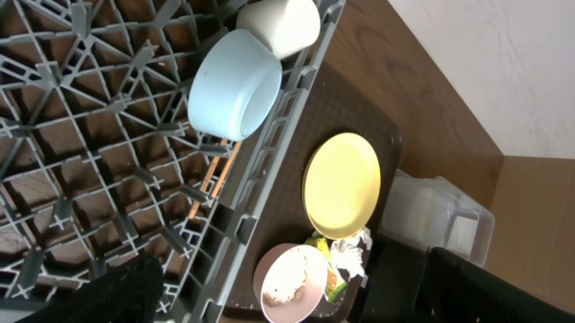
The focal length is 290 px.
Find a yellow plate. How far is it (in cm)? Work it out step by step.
Location: (342, 178)
Edge pixels: (341, 134), (341, 238)
Apparent span = 238 - 134 = 104 px
Real span ≈ 18.1 cm
Distance from the camera = focal length × real span / apparent span = 290 × 18.1 / 104 = 50.5 cm
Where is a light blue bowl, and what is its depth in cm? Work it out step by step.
Location: (234, 90)
Edge pixels: (212, 134), (258, 41)
Apparent span = √((258 - 212)² + (134 - 41)²) = 104 px
Real span ≈ 10.1 cm
Distance from the camera = focal length × real span / apparent span = 290 × 10.1 / 104 = 28.2 cm
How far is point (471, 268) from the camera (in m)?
0.075
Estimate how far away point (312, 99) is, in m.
0.468
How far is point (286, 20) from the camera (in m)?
0.314
